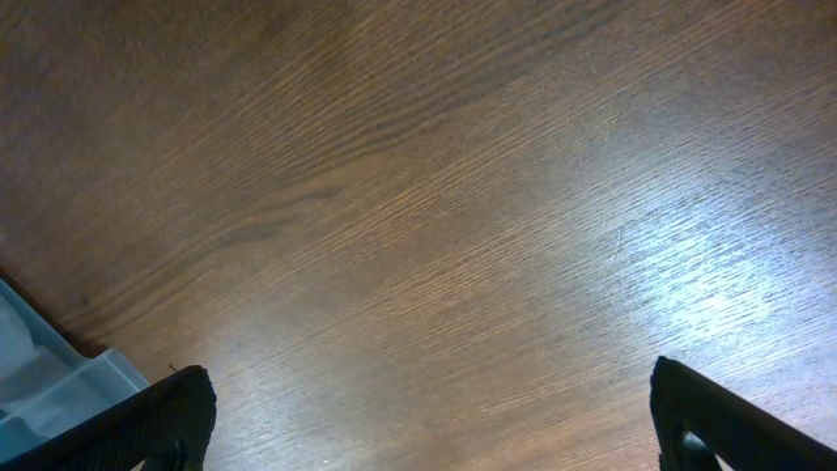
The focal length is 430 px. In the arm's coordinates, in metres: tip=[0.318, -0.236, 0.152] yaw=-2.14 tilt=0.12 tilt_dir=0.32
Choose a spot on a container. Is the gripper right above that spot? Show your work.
Container: at (54, 380)
Spot straight below the gripper: (442, 198)
Error right in the picture ≈ -0.265 m
Error up in the picture ≈ -0.132 m
Picture right, in the arm's axes = (cos(yaw), sin(yaw)) = (cos(-2.14), sin(-2.14)) = (-0.539, -0.842)
Picture up, in the arm's axes = (-sin(yaw), cos(yaw)) = (0.842, -0.539)
Move = error right × picture right + error up × picture up = -0.265 × (-0.539, -0.842) + (-0.132) × (0.842, -0.539) = (0.032, 0.294) m
Goal = tip + move = (0.318, -0.236) + (0.032, 0.294) = (0.350, 0.058) m
Length of the move = √(0.032² + 0.294²) = 0.296 m
Lined up (within 0.02 m)? 0.296 ≥ 0.02, so no
